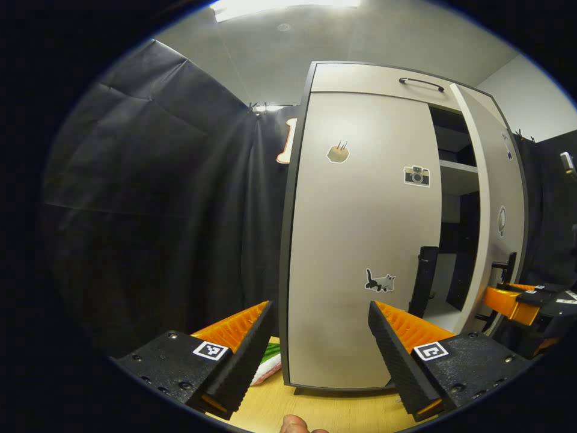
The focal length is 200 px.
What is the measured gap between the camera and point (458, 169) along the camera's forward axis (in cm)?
24.2

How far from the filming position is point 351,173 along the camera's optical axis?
0.284m

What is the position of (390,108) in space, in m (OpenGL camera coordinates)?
(0.179, 0.234, -0.268)

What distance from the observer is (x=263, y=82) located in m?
1.011

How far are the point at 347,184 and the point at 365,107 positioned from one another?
0.179 m

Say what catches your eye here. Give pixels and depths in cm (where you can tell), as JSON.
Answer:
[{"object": "black vertical handle", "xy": [424, 279], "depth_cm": 21.3}, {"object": "wooden table", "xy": [323, 409]}, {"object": "black bar handle", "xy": [423, 81]}]

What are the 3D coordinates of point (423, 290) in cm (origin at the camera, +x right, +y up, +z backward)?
(19.4, -12.6, -21.3)

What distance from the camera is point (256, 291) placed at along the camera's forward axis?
2.982 feet

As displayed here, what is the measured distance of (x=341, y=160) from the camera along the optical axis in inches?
11.37

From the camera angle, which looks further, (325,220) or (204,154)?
(204,154)

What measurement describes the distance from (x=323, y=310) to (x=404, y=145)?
352 millimetres

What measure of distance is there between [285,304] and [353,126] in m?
0.370

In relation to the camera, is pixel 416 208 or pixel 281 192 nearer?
pixel 416 208

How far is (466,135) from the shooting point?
0.994 ft

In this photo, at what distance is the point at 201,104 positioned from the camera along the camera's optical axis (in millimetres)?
619

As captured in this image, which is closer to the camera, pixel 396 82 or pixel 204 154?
pixel 396 82

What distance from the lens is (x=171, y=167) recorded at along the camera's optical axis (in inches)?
22.30

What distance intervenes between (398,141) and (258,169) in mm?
778
